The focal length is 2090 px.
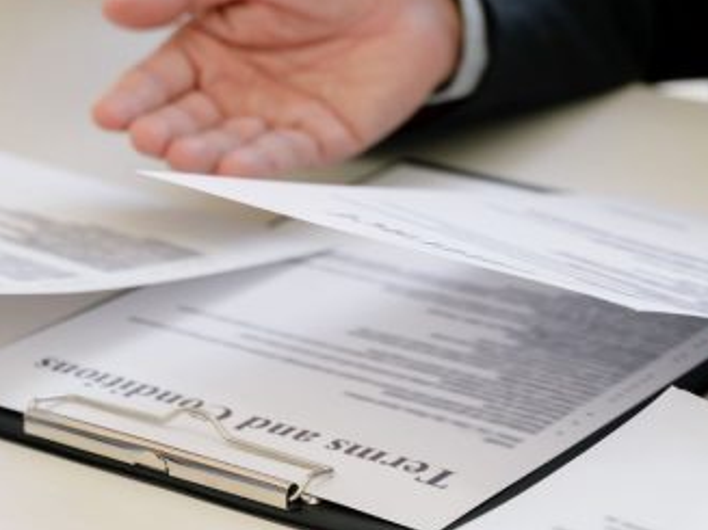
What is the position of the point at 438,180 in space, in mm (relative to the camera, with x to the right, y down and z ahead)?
(49, -49, 1214)

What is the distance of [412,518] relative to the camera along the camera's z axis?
818 mm

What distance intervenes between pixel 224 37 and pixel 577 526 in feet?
1.76

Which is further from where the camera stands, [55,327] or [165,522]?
[55,327]

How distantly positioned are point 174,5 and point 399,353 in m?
0.31

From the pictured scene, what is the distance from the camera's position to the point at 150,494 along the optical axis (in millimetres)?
852

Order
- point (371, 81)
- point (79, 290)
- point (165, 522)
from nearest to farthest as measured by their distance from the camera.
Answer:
1. point (165, 522)
2. point (79, 290)
3. point (371, 81)

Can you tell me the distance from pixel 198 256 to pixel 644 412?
0.91ft

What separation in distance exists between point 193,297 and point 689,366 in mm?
247

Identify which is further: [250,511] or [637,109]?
[637,109]

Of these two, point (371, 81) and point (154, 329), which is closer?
point (154, 329)

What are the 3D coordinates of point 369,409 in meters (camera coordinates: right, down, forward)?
(0.01, 0.06, 0.91)

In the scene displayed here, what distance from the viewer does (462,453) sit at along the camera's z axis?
34.2 inches

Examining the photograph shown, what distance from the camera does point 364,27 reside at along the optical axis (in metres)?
1.24

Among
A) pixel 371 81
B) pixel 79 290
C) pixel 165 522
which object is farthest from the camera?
pixel 371 81

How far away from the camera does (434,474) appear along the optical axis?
0.85 m

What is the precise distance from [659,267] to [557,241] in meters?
0.05

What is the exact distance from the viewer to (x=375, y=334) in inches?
39.1

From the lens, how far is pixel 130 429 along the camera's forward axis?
87cm

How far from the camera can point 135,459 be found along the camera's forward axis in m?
0.87

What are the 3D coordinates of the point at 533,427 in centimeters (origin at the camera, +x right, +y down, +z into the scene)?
(8, 7, 90)

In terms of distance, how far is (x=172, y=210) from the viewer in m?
1.14

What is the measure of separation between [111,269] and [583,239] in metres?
0.23
